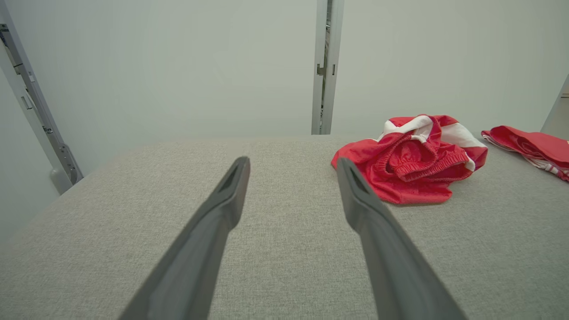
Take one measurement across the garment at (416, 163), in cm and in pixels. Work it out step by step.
Actual size ≈ 13.1 cm
Edge pixels: (383, 129), (449, 197)
Size in the image = √((449 − 383)² + (197 − 129)²) = 95 px
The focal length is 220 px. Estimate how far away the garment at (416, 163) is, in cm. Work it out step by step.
Distance = focal length × actual size / size in the image = 220 × 13.1 / 95 = 30.3 cm
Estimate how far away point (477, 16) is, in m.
0.681
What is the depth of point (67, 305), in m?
0.190
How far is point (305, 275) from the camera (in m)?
0.218
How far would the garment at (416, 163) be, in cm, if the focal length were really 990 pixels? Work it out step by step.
Distance = focal length × actual size / size in the image = 990 × 13.1 / 95 = 136.5 cm
